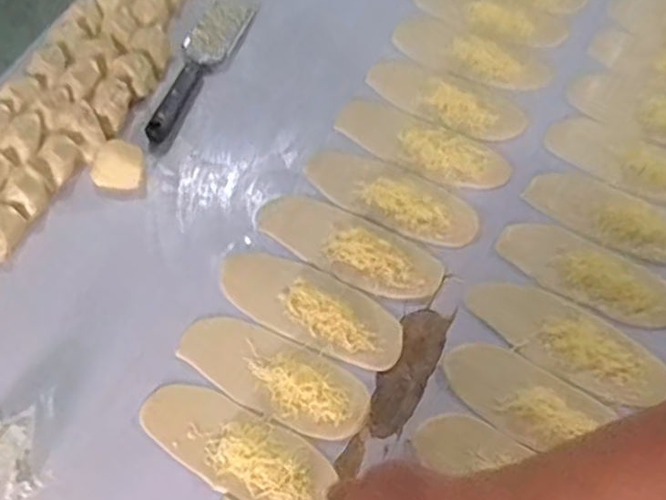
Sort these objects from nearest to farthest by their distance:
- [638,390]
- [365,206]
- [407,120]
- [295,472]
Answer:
[295,472]
[638,390]
[365,206]
[407,120]

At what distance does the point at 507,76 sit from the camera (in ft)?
2.627

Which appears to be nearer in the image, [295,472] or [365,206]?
[295,472]

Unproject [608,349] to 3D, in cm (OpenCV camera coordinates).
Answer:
(25.5, 9.4, 62.0)

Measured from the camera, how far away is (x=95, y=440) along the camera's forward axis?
570mm

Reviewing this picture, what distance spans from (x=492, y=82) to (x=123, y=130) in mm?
418

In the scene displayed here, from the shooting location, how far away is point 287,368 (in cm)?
59.9

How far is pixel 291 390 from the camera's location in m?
0.587

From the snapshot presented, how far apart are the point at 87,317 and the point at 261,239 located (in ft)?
0.613

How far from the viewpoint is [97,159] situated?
71.5 centimetres

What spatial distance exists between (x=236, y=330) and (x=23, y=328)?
0.200 meters

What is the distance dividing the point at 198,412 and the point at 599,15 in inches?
26.57

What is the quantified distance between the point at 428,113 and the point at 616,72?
231 millimetres

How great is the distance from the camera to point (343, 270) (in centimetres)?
66.2

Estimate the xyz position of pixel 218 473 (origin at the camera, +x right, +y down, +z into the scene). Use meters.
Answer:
(-0.097, 0.190, 0.553)

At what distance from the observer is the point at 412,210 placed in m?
0.695

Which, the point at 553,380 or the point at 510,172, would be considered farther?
the point at 510,172

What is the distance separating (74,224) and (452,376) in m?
0.405

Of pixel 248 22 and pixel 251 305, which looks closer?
pixel 251 305

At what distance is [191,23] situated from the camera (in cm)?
84.1

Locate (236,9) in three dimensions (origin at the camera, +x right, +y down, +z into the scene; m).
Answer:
(-0.117, -0.286, 0.850)

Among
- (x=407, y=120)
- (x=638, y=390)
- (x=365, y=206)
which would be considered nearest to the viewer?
(x=638, y=390)

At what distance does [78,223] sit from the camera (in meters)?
0.690
